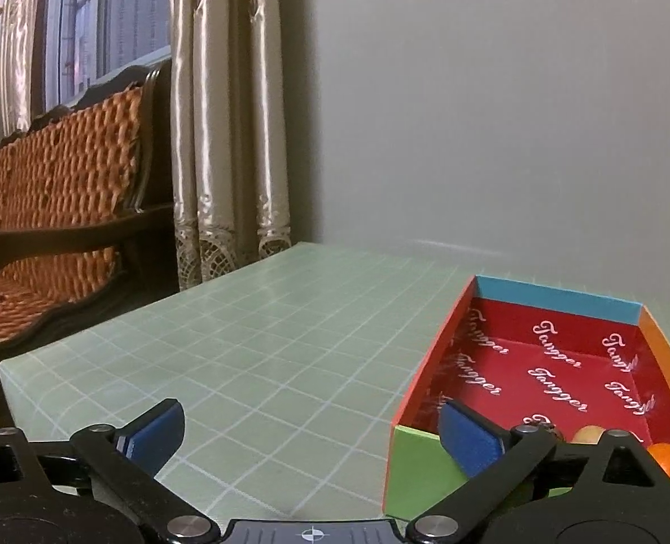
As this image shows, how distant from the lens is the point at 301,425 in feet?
0.835

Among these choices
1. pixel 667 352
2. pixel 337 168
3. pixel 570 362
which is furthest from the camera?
pixel 337 168

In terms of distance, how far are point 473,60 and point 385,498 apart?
0.626 m

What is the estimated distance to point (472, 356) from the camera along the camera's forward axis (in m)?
0.339

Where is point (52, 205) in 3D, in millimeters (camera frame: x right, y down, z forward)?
(-783, -201, 979)

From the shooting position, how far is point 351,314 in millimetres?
434

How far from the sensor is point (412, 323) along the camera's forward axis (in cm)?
40.8

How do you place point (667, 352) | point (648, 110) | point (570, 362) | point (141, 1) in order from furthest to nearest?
1. point (141, 1)
2. point (648, 110)
3. point (570, 362)
4. point (667, 352)

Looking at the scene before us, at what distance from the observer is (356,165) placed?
728mm

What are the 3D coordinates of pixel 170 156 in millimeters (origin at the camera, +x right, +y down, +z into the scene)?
(-330, -239, 791)

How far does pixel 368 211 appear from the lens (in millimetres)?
738

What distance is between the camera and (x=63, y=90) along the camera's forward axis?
59.43 inches

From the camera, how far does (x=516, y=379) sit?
0.990ft

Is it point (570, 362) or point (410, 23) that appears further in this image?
point (410, 23)

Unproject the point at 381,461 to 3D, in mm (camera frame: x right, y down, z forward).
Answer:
(27, 107, 223)

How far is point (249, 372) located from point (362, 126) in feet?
1.715

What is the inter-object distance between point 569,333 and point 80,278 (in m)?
0.957

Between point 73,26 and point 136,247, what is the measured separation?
5.119 feet

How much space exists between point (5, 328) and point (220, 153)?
56.8 centimetres

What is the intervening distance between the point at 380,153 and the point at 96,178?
0.639 m

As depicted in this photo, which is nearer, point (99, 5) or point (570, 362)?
point (570, 362)

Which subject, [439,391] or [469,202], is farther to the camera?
[469,202]

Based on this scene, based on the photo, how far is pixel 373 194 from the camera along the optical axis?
0.726 metres
